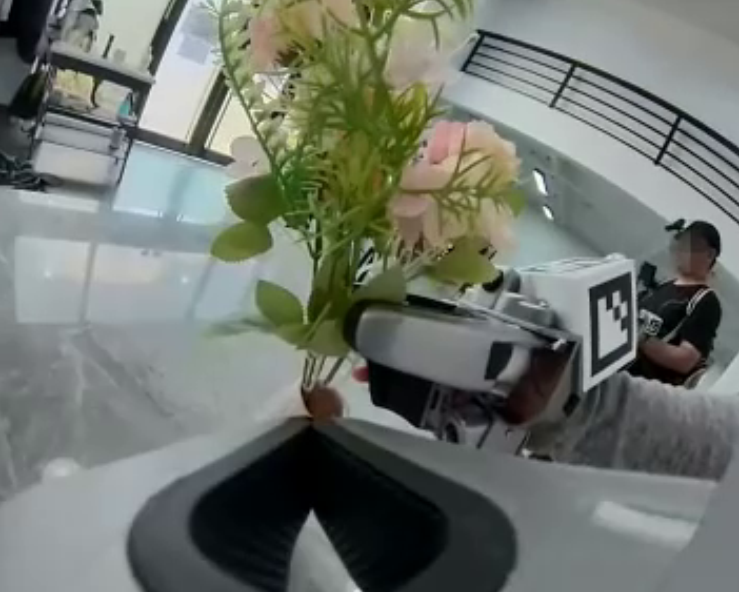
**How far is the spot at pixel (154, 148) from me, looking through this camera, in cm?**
~258.7 centimeters

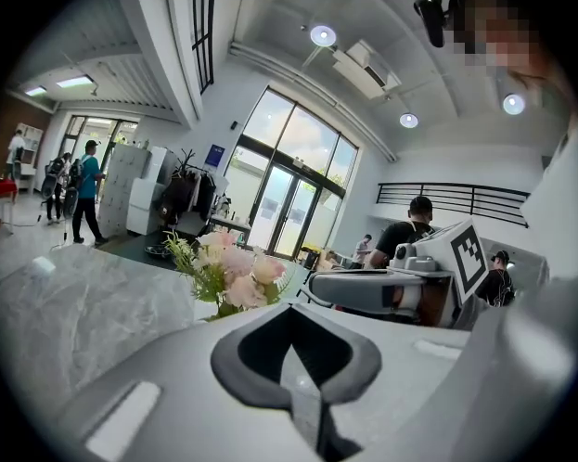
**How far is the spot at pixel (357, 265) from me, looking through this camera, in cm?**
~387.2 centimeters

